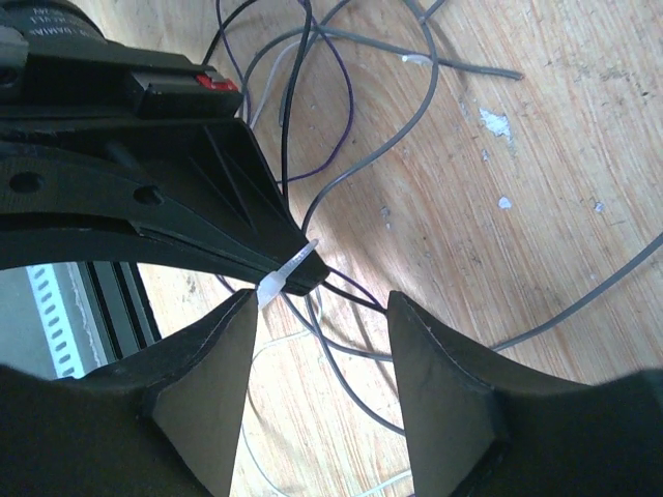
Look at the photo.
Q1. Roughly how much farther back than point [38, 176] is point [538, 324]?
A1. I'd say 0.063 meters.

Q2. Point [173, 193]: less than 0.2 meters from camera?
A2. Yes

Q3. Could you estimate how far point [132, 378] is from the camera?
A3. Approximately 0.068 meters.

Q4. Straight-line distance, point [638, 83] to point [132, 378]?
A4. Estimated: 0.192 meters.

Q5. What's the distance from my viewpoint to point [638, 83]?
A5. The camera is 0.153 meters from point [638, 83].

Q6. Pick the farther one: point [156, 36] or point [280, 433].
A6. The farther one is point [156, 36].

